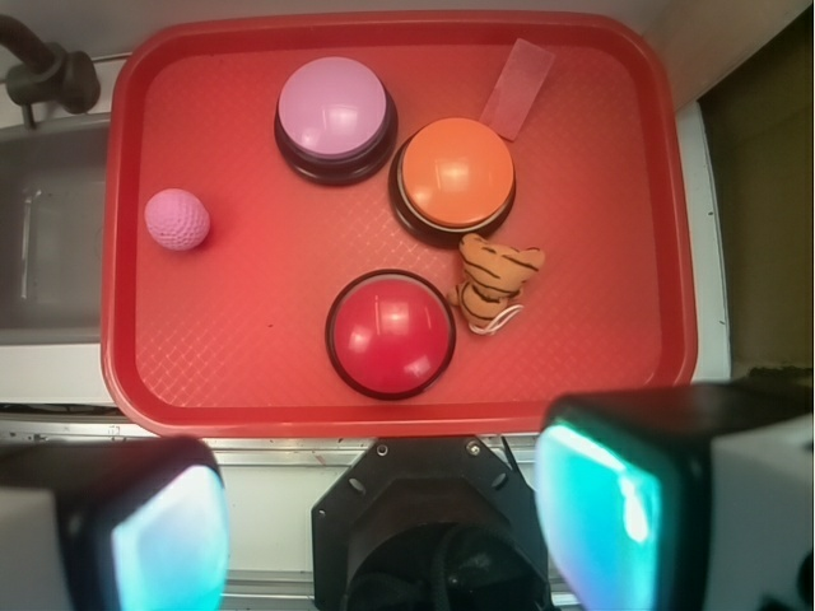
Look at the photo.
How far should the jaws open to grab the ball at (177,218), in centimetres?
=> 4.0cm
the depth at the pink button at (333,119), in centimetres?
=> 26.8cm
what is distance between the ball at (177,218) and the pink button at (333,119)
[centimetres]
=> 11.9cm
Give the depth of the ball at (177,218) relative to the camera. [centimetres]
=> 26.5cm
